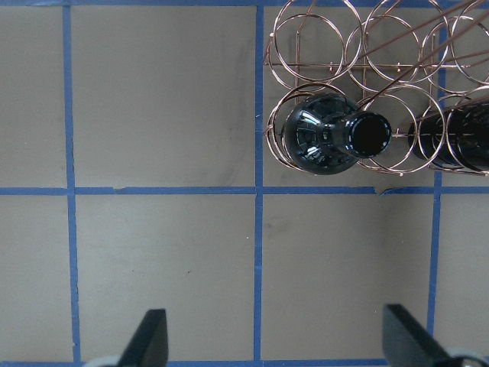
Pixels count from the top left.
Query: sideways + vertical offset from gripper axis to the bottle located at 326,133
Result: 49 mm right; 87 mm up
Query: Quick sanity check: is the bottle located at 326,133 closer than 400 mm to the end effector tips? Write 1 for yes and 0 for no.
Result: 1
